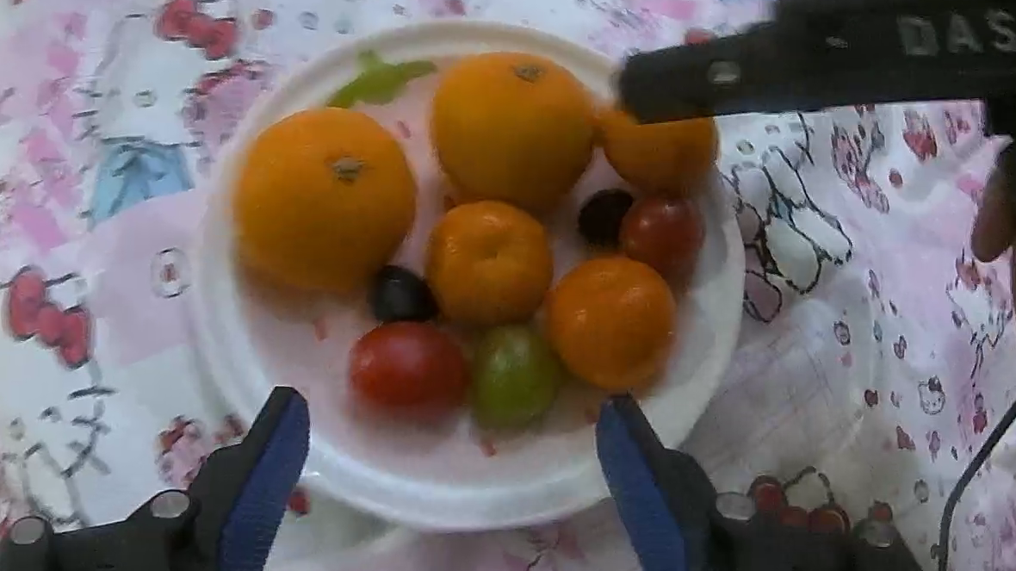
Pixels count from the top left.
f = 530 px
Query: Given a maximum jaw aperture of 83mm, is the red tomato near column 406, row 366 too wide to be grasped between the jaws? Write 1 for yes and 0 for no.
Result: 0
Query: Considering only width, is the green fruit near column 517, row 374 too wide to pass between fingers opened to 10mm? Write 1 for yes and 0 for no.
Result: 1
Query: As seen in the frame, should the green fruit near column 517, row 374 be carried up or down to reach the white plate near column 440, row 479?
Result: Down
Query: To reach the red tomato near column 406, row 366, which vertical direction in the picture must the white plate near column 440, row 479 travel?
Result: Up
